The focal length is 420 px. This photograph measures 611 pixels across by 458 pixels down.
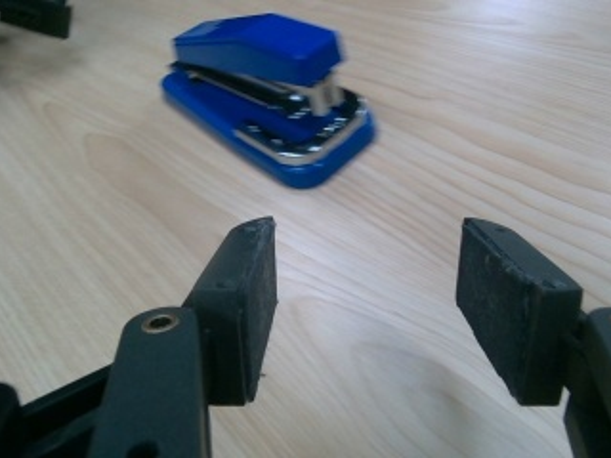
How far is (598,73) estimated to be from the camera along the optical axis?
20.5 cm

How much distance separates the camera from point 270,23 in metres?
0.180

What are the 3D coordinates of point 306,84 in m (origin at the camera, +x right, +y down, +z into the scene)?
(0.001, -0.058, 0.166)

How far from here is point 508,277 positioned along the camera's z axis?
0.074 meters

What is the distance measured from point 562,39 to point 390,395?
0.748ft

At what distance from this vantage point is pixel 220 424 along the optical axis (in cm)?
13.3

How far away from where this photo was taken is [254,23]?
183 millimetres

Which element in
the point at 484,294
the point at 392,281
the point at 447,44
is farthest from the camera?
the point at 447,44

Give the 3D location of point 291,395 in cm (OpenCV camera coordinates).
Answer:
(-0.4, 5.4, 13.4)

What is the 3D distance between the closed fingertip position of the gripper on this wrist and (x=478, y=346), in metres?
0.055

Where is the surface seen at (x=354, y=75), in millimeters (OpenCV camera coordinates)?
(29, -90, 242)

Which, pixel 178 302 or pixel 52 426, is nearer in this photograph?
pixel 52 426

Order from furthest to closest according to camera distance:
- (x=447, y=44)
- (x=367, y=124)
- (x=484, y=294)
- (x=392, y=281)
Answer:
(x=447, y=44) > (x=367, y=124) > (x=392, y=281) > (x=484, y=294)

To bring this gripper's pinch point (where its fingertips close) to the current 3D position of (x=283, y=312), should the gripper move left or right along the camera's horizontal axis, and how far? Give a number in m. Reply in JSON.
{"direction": "left", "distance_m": 0.025}

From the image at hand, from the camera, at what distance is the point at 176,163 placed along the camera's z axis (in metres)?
0.220

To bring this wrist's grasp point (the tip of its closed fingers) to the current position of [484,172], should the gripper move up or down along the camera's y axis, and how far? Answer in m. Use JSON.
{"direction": "up", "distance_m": 0.031}

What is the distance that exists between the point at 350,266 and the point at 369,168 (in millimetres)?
54

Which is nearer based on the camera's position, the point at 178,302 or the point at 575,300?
the point at 575,300

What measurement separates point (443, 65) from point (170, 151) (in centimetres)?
16.0

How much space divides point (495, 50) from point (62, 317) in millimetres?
258

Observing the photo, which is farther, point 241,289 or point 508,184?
point 508,184

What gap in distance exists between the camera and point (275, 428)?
0.128 meters

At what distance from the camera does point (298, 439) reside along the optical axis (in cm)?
12.5

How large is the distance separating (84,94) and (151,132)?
80 mm

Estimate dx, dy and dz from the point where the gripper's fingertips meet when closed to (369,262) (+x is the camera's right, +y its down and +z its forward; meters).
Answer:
(0.008, 0.006, 0.049)

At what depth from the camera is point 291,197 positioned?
19.0 cm

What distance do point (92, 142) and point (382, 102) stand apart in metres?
0.166
